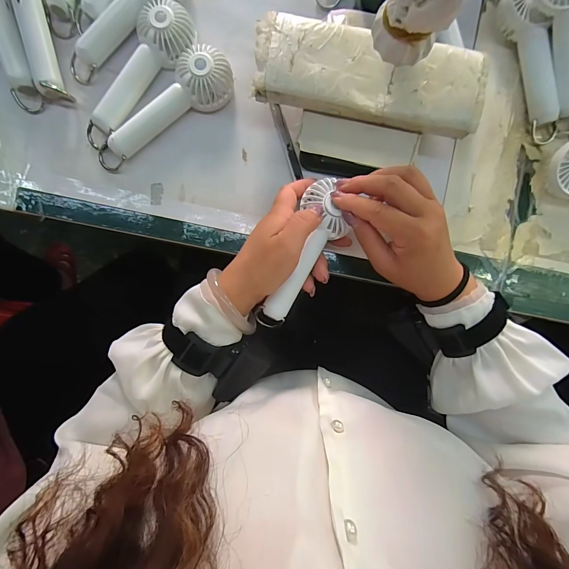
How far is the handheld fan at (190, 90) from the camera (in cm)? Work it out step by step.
Opposite edges: (99, 150), (232, 70)
Physical size ≈ 16.0 cm
Apparent size = sqrt((232 - 99)^2 + (150 - 70)^2) = 155 px
Focal length ≈ 310 px
Distance = focal length * physical size / apparent size = 310 * 16.0 / 155 = 32.0 cm
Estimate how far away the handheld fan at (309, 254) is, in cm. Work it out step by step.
Opposite edges: (333, 177), (276, 326)
Physical size ≈ 15.7 cm
Apparent size = sqrt((333 - 276)^2 + (326 - 177)^2) = 160 px
Distance = focal length * physical size / apparent size = 310 * 15.7 / 160 = 30.4 cm
